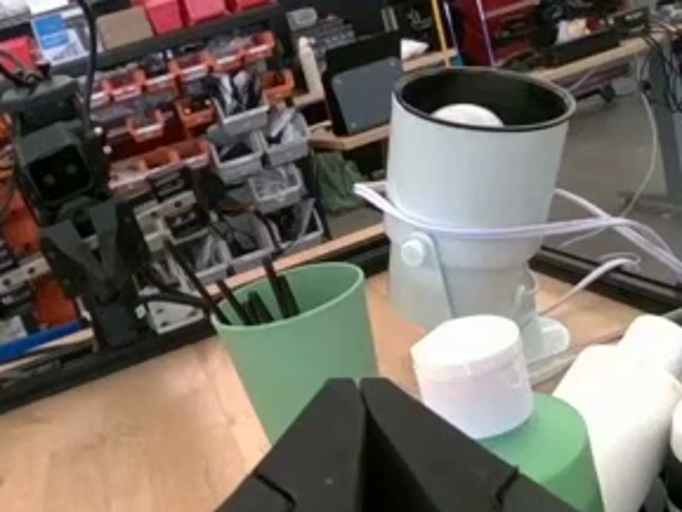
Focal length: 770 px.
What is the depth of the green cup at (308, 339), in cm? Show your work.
True span ~ 7.4 cm
Edges: (239, 373), (367, 312)
Apparent span = sqrt((367 - 239)**2 + (373 - 312)**2) = 142 px
Distance = focal length * true span / apparent span = 770 * 7.4 / 142 = 40.1 cm
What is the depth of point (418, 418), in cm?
9.0
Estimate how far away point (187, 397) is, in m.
0.641
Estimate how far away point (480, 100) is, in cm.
47.5
